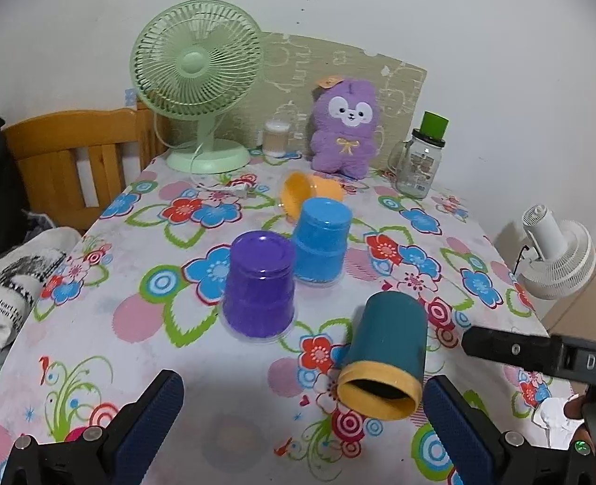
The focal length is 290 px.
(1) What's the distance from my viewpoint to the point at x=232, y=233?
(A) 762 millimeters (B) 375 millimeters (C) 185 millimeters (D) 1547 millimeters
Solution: (B)
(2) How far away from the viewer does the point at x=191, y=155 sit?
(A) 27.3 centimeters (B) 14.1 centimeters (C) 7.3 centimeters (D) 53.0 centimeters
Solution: (D)
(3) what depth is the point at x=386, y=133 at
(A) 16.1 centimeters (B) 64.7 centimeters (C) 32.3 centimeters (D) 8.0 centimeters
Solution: (B)
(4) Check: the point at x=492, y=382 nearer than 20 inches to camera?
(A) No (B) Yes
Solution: (B)
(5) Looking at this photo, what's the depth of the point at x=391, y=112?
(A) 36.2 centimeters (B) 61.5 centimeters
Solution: (B)
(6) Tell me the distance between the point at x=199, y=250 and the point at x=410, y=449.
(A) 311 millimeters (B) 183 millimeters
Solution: (A)
